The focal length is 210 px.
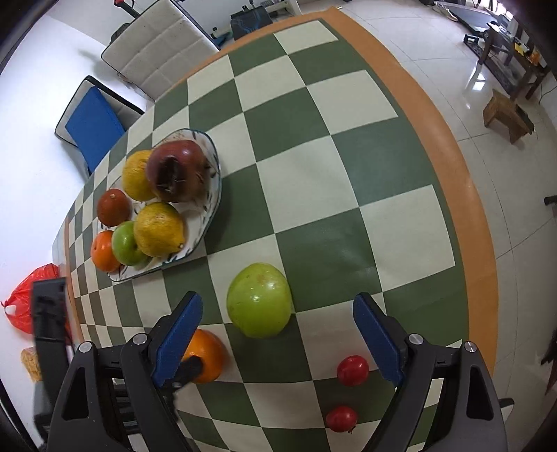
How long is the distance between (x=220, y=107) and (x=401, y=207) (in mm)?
243

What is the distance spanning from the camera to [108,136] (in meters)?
0.663

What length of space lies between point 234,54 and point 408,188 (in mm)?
316

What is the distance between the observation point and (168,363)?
67 mm

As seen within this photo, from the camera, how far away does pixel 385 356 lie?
0.070 metres

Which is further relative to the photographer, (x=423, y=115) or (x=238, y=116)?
(x=238, y=116)

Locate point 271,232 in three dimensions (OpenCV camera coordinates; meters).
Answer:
(-0.005, -0.003, 0.201)

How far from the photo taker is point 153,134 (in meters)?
0.282

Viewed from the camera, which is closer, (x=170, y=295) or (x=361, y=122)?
(x=361, y=122)

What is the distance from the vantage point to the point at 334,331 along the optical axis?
0.573ft

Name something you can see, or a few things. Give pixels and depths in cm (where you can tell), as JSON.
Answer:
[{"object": "wooden stool", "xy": [506, 113]}, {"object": "dark red pomegranate", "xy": [178, 170], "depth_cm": 16.9}, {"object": "red bag", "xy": [30, 292]}, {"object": "patterned plate", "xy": [206, 221], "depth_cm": 19.8}, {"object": "loose green apple", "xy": [259, 301], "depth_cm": 15.2}]

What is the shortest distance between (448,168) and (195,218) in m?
0.264

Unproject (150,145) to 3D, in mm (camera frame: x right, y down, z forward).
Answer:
(-204, -146, 281)

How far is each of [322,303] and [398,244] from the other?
0.083 meters

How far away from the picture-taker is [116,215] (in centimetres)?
24.2

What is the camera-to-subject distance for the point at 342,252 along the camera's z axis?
17.8 cm

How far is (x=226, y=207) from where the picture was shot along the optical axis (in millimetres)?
219

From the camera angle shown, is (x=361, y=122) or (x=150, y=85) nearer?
(x=361, y=122)
